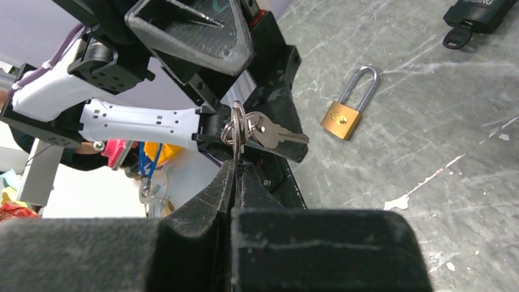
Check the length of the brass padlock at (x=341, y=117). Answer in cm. 11.9 cm
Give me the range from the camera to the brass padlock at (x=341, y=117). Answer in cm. 45.1 cm
